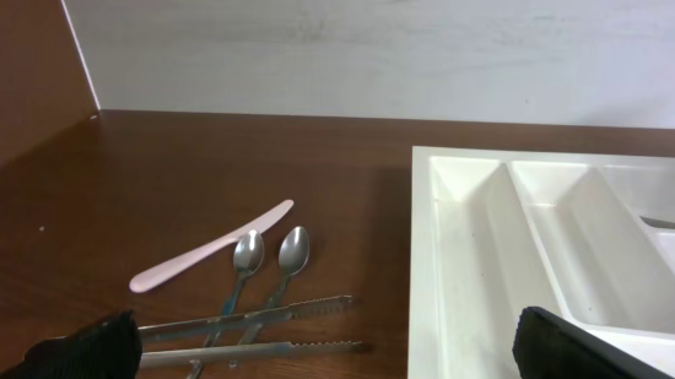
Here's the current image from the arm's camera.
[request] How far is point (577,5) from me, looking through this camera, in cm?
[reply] 49.5
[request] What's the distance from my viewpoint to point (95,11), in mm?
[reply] 605
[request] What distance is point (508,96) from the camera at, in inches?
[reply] 22.3
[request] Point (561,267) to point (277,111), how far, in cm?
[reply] 45.4
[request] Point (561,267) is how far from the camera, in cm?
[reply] 34.5
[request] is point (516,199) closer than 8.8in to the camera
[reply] no
